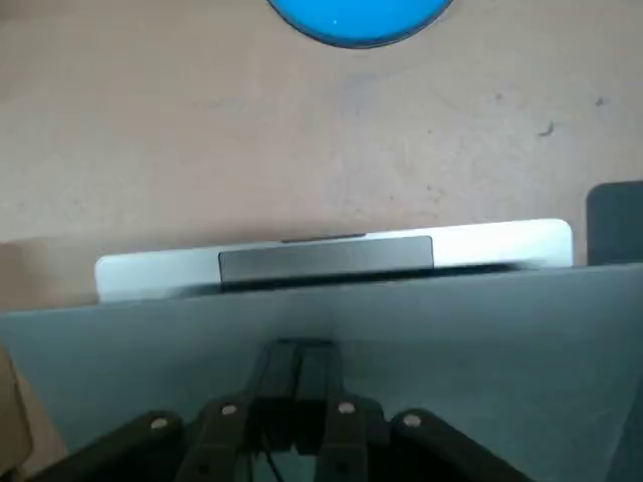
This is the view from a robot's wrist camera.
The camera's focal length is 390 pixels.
How far is point (304, 383) from me, looking through this camera? No need to be exact. Answer in a sentence. The camera depth at point (304, 383) is 119 millimetres.
How far does point (553, 241) lie from the point of view of this shot? No need to be exact. Answer in a sentence. In camera coordinates, point (553, 241) has a depth of 242 millimetres.
Where along the depth axis is point (439, 104), counting from the camera? No need to be exact. Answer in a sentence. The z-distance from the camera to point (439, 104) is 243 millimetres.
